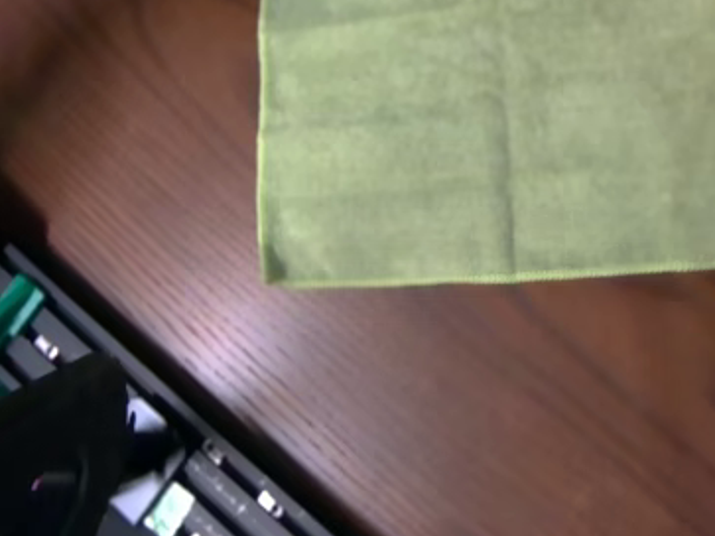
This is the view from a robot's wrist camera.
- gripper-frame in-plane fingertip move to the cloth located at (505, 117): Right: 4.1 cm, then down: 5.1 cm.
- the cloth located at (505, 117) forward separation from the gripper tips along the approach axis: 28.6 cm.
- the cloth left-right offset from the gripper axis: Right: 4.1 cm.
